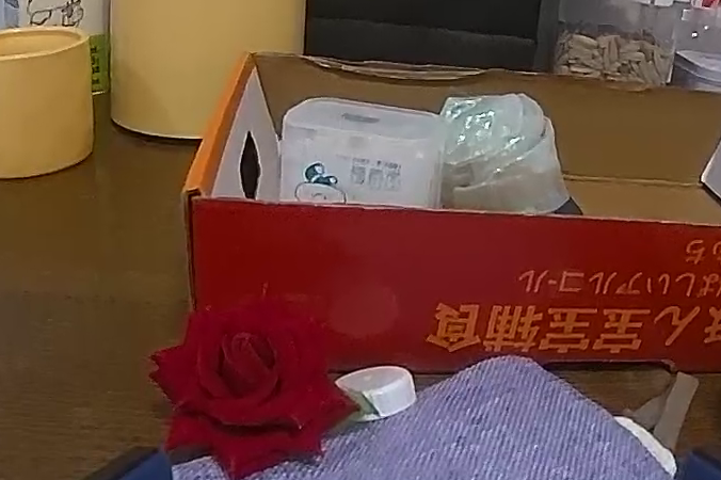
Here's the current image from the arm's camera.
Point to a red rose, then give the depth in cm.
(246,387), 22 cm
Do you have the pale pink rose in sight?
no
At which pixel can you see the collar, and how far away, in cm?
I can't tell, because I don't see any collar.
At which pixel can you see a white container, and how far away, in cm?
(364,169), 30 cm
